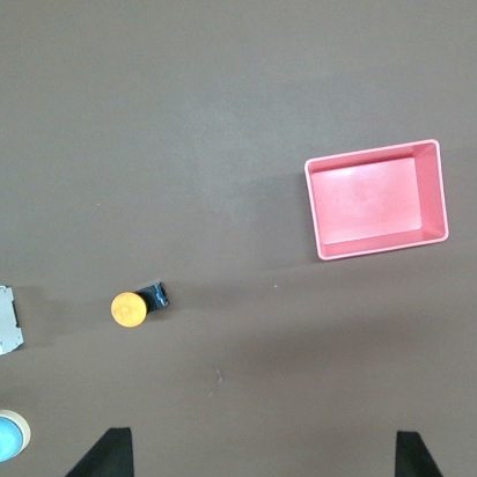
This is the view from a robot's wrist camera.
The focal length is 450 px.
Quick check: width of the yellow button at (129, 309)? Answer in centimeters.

I'd say 3.6 cm.

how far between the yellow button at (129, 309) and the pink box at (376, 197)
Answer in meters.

About 0.316 m, straight-line.

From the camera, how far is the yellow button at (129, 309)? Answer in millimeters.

The yellow button at (129, 309) sits about 485 mm away.

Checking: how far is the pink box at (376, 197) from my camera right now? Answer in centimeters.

Maybe 54.7 cm.

